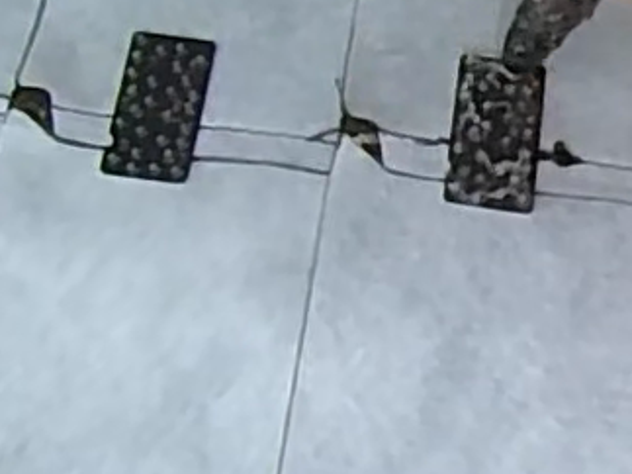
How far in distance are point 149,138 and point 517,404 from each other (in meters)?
0.081

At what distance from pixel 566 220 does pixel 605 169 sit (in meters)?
0.012

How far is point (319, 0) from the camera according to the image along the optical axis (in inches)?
8.42

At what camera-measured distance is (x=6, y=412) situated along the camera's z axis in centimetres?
20.2

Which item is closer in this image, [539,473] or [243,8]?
[539,473]

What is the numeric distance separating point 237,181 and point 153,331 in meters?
0.031

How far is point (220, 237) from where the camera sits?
0.203 meters

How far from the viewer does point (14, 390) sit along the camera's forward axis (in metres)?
0.203

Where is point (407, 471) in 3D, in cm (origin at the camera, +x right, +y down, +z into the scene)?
(1.6, 4.0, 19.5)

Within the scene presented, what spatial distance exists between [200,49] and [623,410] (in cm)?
10.1

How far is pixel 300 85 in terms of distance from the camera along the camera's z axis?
20.9 cm

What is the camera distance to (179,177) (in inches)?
8.09

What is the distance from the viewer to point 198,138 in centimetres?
20.8

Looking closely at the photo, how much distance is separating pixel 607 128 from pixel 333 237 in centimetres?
5.5

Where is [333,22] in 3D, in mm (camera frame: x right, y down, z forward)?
(3, -41, 212)

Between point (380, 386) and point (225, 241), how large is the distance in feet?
0.123

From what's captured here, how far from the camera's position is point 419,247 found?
0.651 feet

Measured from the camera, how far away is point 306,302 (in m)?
0.198

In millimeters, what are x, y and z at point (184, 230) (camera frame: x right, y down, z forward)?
(-23, -1, 204)
